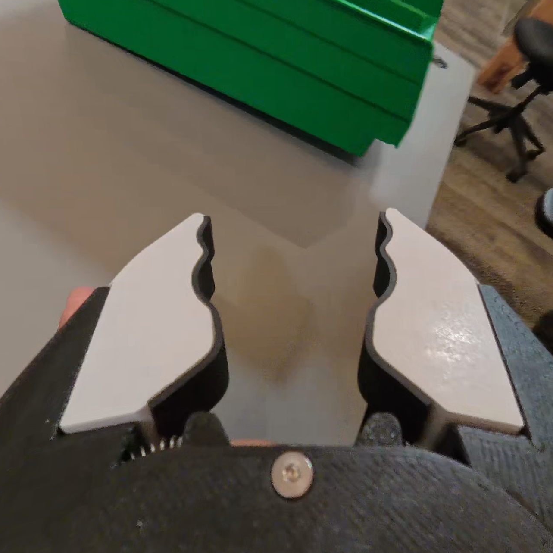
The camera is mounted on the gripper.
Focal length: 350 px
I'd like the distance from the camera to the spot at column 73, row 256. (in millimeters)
about 189 mm

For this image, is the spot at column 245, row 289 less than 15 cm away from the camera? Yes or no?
no

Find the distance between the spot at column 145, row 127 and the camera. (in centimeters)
about 24.4 cm

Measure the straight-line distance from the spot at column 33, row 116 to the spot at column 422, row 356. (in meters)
about 0.265 m

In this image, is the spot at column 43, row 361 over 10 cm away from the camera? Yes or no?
no

